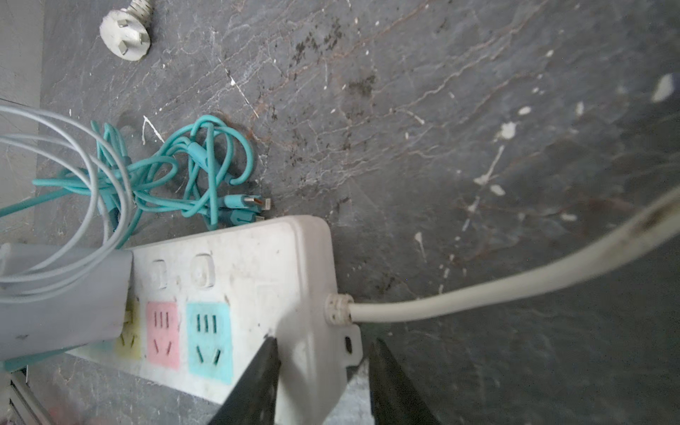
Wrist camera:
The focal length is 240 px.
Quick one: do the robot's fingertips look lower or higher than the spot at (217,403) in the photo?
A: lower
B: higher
B

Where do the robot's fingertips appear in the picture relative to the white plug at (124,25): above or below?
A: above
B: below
B

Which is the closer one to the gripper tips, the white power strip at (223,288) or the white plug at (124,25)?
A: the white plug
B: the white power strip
B

